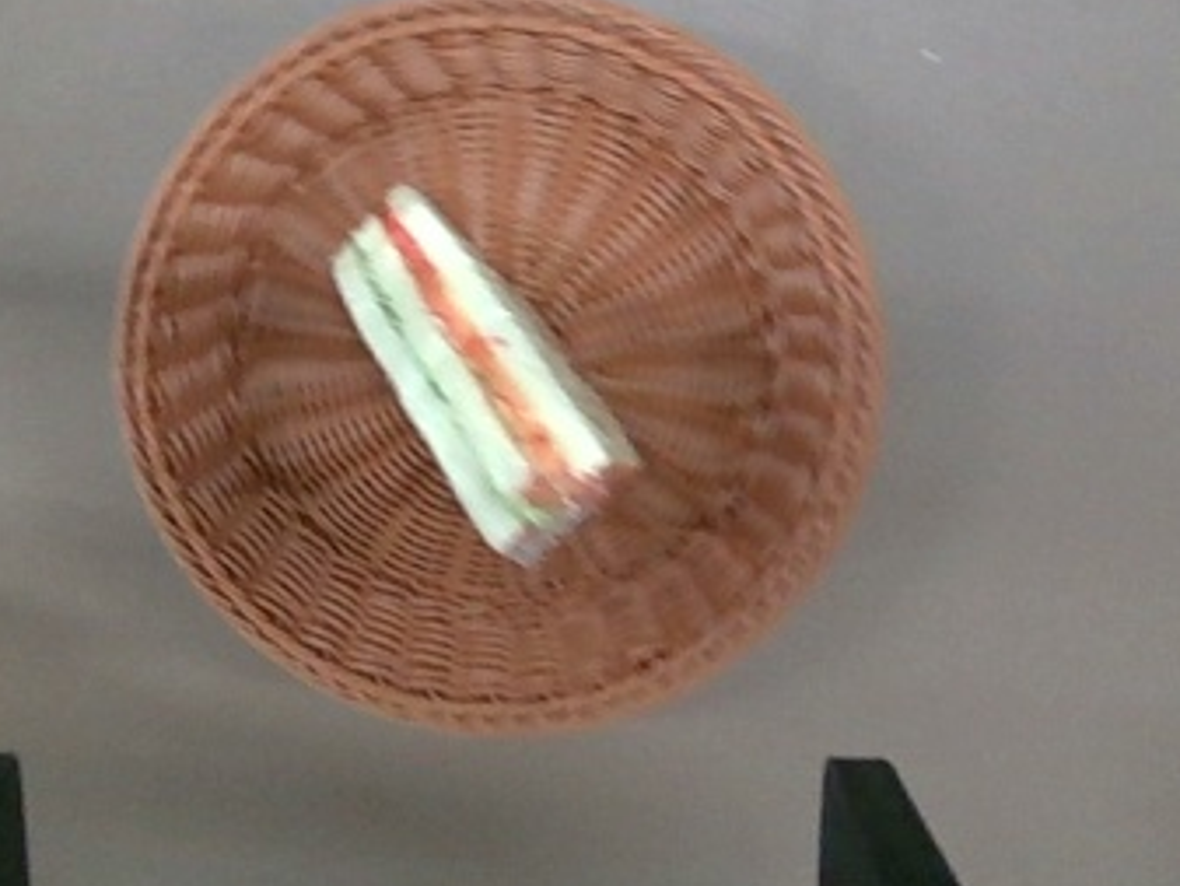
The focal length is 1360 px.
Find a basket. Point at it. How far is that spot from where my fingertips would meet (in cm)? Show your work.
Where the fingertips would meet: pixel (434, 778), depth: about 16.3 cm
Basket: pixel (250, 541), depth: about 55.7 cm
Forward = object depth - fingertip depth = 55.7 - 16.3 = 39.4 cm
Right of the fingertips: about -10.4 cm
Down from the fingertips: about 2.8 cm
Distance = sqrt(forward^2 + right^2 + down^2) = sqrt(39.4^2 + (-10.4)^2 + 2.8^2) = 40.8 cm
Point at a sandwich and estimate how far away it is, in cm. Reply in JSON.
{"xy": [481, 379], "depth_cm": 47.7}
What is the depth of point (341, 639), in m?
0.558
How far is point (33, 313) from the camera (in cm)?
57.3
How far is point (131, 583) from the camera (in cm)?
59.8
